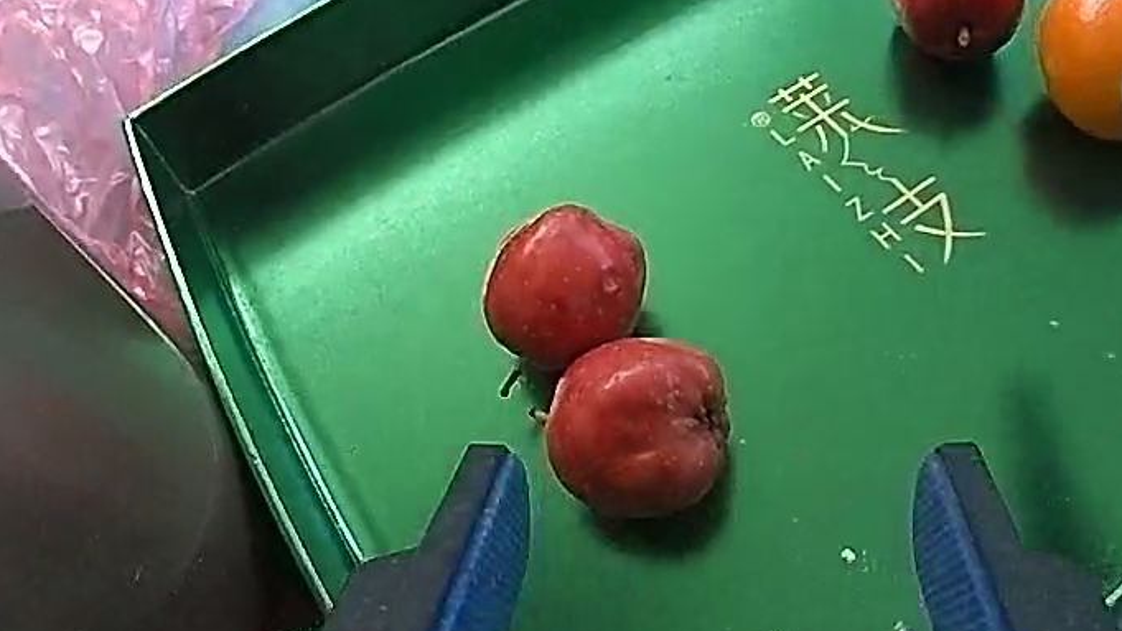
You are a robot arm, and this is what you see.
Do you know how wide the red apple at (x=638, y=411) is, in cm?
3.3 centimetres.
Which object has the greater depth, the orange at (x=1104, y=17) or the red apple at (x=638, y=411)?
The orange.
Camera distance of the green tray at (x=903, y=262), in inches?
8.6 inches.
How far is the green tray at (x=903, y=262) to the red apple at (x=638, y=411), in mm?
75 millimetres.
